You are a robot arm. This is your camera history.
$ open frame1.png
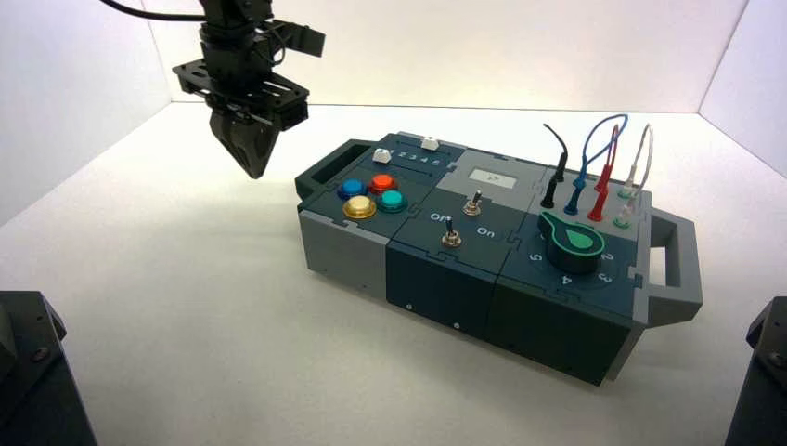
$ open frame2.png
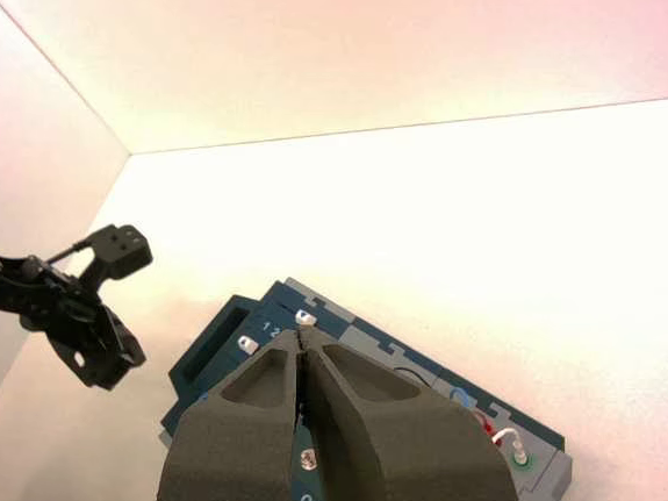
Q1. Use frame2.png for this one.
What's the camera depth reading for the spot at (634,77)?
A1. 61.3cm

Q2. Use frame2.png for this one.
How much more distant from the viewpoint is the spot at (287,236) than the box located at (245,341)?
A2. 19.2cm

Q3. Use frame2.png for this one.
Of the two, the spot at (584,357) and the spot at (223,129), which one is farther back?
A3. the spot at (223,129)

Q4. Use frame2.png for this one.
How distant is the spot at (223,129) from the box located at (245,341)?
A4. 47.1cm

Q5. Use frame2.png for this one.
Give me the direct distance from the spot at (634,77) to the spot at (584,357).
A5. 34.1cm

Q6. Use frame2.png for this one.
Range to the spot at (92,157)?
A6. 90.9cm

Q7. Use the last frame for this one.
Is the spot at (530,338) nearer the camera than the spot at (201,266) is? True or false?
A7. true

